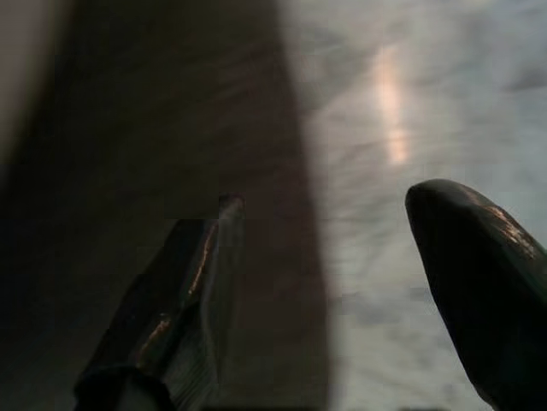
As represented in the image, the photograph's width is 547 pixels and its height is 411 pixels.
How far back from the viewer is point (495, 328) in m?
0.065

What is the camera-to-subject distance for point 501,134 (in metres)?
0.863

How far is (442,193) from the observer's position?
82mm

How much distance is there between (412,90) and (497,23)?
0.372 m

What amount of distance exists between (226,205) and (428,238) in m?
0.051

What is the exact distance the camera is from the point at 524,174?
867 mm

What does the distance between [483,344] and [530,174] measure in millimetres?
1019

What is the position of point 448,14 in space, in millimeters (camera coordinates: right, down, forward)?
(447, -468, 876)

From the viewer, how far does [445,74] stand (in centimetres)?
83.4

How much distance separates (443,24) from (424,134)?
30.2 centimetres

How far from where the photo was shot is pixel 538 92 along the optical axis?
91.4 centimetres

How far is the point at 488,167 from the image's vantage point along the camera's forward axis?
82.7cm

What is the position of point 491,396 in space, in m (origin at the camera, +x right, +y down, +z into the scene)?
(0.040, 0.036, 0.063)

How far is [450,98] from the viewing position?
32.65 inches

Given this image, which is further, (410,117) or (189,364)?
(410,117)

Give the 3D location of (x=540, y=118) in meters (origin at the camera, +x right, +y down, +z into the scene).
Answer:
(0.701, -0.210, 0.900)

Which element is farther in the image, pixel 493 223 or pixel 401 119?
pixel 401 119

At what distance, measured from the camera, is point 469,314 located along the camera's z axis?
0.234 ft

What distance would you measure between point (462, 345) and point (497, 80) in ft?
3.368

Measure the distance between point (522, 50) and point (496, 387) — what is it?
45.72 inches

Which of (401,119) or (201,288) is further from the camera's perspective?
(401,119)
